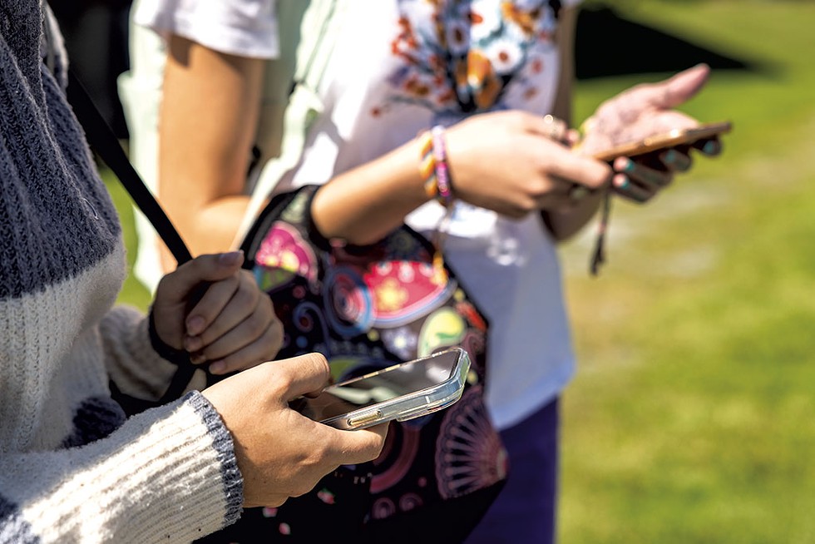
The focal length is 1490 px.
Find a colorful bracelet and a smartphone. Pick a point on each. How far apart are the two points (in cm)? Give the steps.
Colorful bracelet: pixel (442, 167), depth: about 123.3 cm
Smartphone: pixel (392, 393), depth: about 110.6 cm
Difference in the image plane: about 18.0 cm
Depth difference = 123.3 - 110.6 = 12.7 cm
Straight-line distance = sqrt(difference in the image plane^2 + depth difference^2) = sqrt(18.0^2 + 12.7^2) = 22.0 cm
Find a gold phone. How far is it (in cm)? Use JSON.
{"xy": [665, 140], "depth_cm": 125.2}
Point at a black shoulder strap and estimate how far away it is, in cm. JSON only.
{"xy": [144, 202], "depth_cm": 104.7}
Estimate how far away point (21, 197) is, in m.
0.888
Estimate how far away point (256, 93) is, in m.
1.231
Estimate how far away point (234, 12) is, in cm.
119.2
